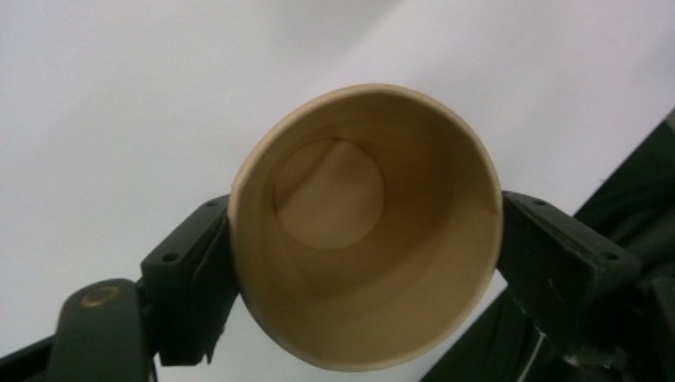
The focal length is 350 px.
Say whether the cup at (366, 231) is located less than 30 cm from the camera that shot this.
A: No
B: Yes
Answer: B: Yes
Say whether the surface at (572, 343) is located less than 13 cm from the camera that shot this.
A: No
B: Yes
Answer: B: Yes
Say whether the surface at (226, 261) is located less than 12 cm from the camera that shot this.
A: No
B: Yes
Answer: B: Yes
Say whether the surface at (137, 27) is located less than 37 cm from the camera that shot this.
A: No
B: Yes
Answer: B: Yes
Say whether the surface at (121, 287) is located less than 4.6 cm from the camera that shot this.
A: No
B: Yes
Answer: A: No
